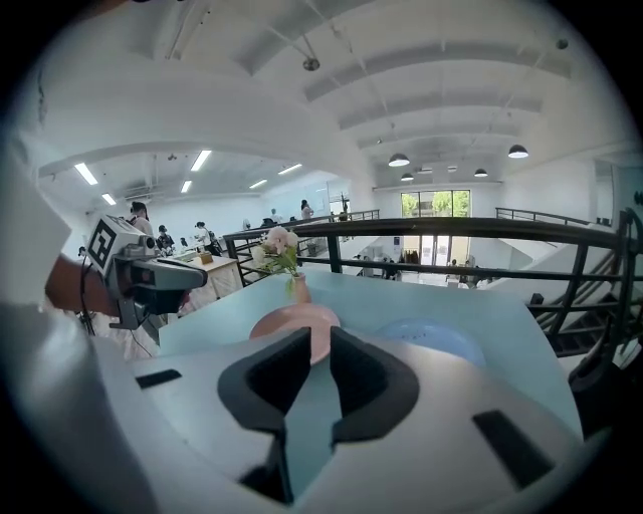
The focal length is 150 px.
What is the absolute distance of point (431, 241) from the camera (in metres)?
5.926

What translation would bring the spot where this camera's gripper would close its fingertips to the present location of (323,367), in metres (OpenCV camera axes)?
(0.013, 0.202, 0.190)

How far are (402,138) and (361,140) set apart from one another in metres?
1.412

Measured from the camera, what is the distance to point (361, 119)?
3279 millimetres

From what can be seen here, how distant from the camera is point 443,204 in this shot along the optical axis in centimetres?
509.0

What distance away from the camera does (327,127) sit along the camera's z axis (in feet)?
10.871

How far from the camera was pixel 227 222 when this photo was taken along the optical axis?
562.8 cm

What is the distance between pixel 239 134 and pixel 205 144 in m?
0.554

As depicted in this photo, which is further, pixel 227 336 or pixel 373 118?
pixel 373 118

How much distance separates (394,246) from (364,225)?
727.6 cm

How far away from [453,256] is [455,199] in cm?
238.8

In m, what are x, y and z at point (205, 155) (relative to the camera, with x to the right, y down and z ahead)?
(-2.598, -2.269, 2.573)

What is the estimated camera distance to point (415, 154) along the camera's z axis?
4.654 metres

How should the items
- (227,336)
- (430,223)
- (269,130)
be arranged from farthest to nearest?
1. (269,130)
2. (430,223)
3. (227,336)

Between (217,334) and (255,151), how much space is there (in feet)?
8.365

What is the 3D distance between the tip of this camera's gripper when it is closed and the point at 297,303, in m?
0.427

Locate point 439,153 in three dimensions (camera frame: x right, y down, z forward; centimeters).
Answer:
(439.0, -377.2, 410.6)

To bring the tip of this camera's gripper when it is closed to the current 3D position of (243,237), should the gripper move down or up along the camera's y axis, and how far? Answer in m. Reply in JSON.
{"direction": "up", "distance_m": 0.239}

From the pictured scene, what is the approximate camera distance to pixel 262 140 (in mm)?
2014

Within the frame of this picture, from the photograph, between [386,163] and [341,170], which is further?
[386,163]

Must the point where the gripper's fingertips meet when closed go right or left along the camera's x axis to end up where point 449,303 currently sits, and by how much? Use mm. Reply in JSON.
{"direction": "right", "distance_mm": 449}

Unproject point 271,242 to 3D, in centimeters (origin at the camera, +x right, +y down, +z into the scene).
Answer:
(-14.1, -3.7, 42.9)

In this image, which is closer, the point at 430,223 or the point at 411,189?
the point at 430,223

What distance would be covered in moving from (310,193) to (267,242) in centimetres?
567.5

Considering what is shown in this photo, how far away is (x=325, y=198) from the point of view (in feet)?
17.979

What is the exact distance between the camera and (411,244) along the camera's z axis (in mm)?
6748

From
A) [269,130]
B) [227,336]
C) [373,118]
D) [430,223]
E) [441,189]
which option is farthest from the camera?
[441,189]
